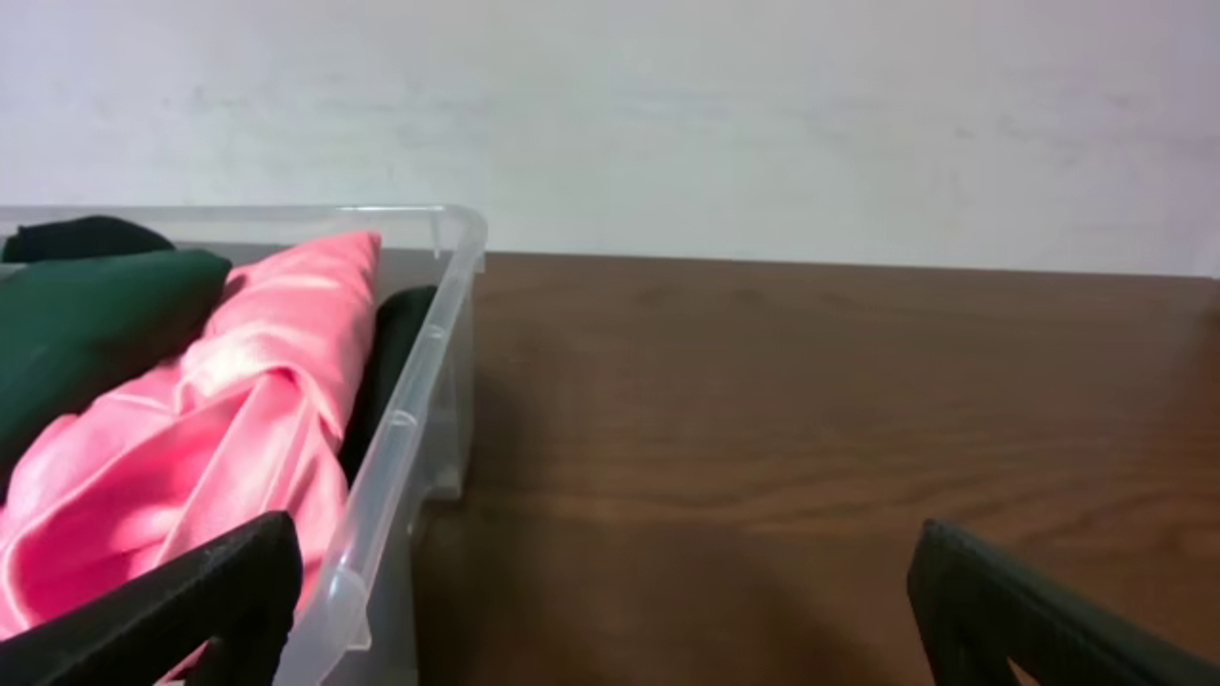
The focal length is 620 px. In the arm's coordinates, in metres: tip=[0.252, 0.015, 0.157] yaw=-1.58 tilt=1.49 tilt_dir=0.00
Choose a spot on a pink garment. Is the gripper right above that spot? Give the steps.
Pink garment: at (210, 420)
Where the gripper would land: below the picture
Offset right in the picture ≈ -0.118 m
Offset up in the picture ≈ 0.080 m
Picture right, in the arm's axes = (cos(yaw), sin(yaw)) = (cos(-1.58), sin(-1.58)) = (-0.009, -1.000)
Picture up, in the arm's axes = (-sin(yaw), cos(yaw)) = (1.000, -0.009)
Move = offset right × picture right + offset up × picture up = -0.118 × (-0.009, -1.000) + 0.080 × (1.000, -0.009) = (0.081, 0.117) m
New position = tip + move = (0.252, 0.015) + (0.081, 0.117) = (0.333, 0.132) m
Length of the move = √(0.081² + 0.117²) = 0.142 m
Lined up (within 0.02 m)? 0.142 ≥ 0.02, so no
